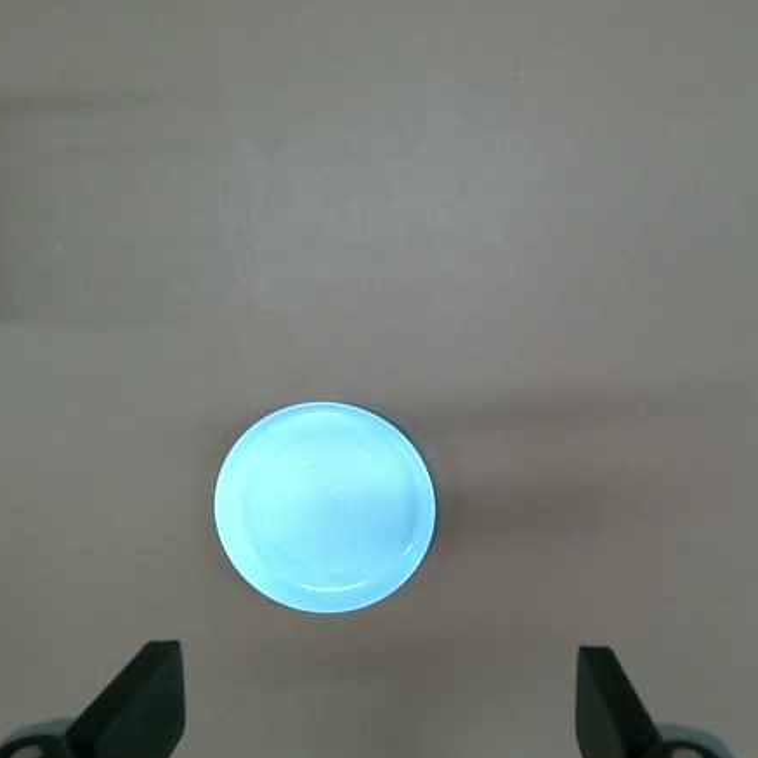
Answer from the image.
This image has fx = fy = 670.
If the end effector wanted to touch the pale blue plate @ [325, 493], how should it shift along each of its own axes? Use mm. left: 76 millimetres; down: 52 millimetres; forward: 411 millimetres
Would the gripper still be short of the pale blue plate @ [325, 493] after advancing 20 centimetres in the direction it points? yes
